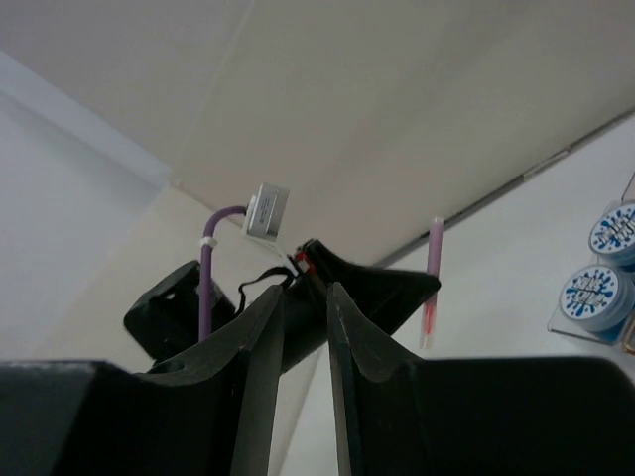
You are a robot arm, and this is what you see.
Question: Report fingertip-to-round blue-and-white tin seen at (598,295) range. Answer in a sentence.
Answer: The straight-line distance between the gripper tips and the round blue-and-white tin seen at (598,295) is 13.3 inches.

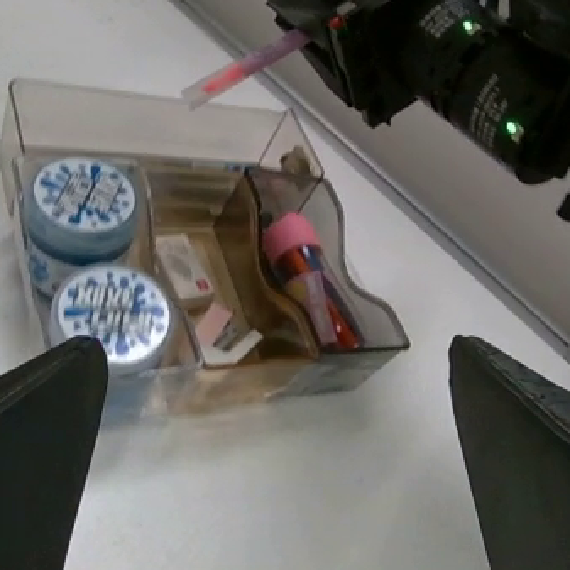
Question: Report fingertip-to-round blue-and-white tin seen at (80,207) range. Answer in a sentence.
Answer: The straight-line distance between the gripper tips and the round blue-and-white tin seen at (80,207) is 10.5 inches.

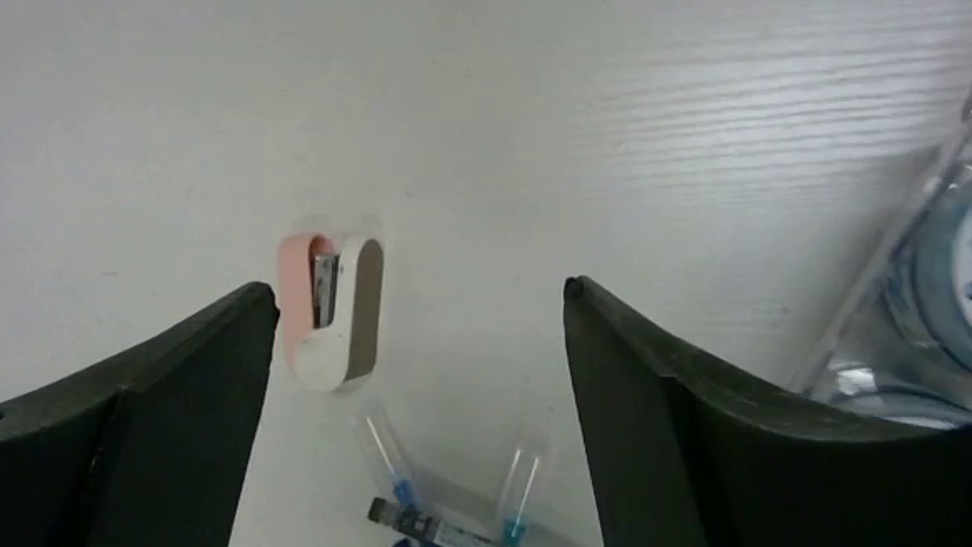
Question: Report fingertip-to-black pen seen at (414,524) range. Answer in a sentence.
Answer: The straight-line distance between the gripper tips and the black pen seen at (414,524) is 5.9 inches.

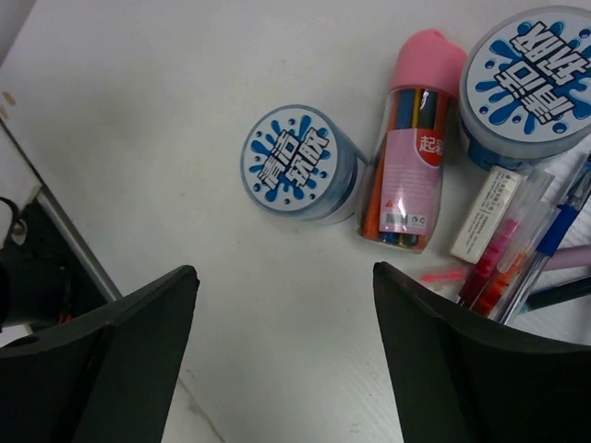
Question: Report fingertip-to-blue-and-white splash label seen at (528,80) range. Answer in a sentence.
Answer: The straight-line distance between the gripper tips and the blue-and-white splash label seen at (528,80) is 5.4 inches.

